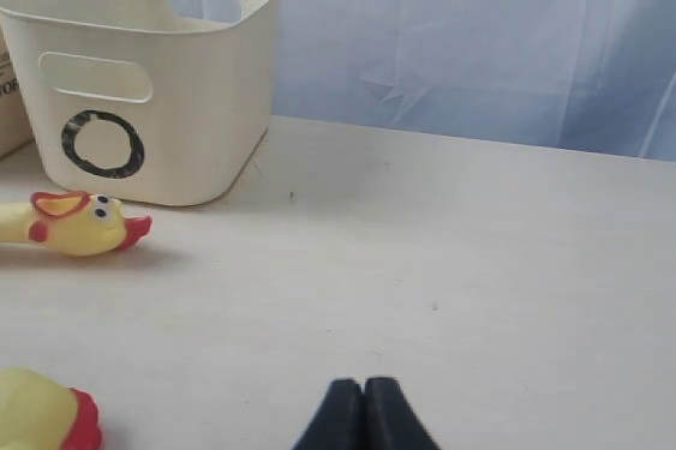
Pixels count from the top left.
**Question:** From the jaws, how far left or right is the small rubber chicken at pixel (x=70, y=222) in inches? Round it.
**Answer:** Left: 7 inches.

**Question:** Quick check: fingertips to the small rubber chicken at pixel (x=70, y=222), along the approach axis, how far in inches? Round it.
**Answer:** 11 inches.

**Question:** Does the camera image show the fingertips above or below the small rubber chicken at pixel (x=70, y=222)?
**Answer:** Below.

